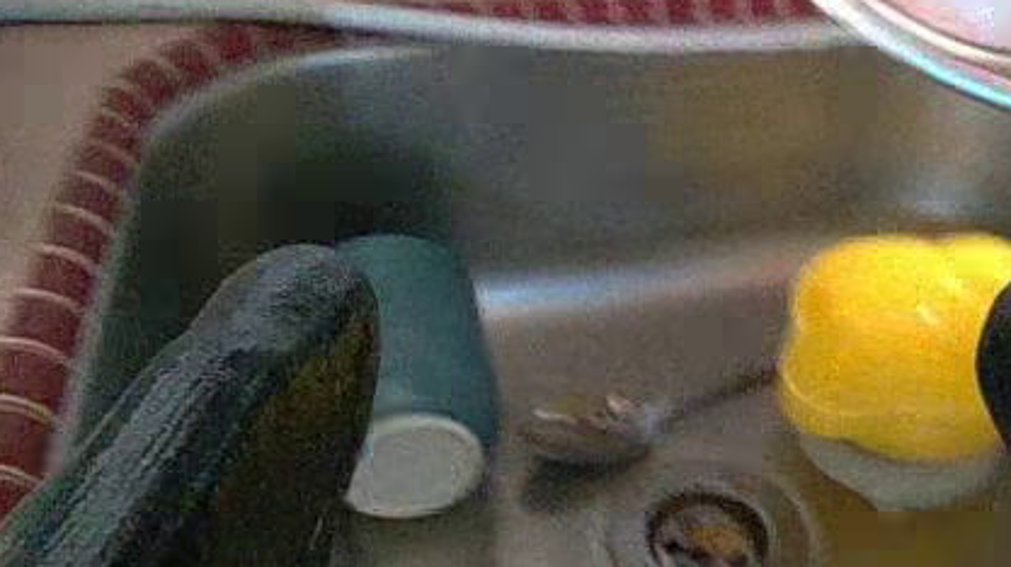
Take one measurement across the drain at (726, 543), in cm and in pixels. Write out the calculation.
Actual span ≈ 8.2 cm
Endpoints: (609, 543), (810, 543)
Apparent span = 810 - 609 = 201 px
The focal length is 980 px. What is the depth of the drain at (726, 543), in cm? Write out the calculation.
Depth = focal length * actual span / apparent span = 980 * 8.2 / 201 = 40.0 cm
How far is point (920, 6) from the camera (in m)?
0.201
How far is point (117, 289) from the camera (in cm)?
27.4
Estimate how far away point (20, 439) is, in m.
0.215
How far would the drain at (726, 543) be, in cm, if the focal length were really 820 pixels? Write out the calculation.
Depth = focal length * actual span / apparent span = 820 * 8.2 / 201 = 33.5 cm
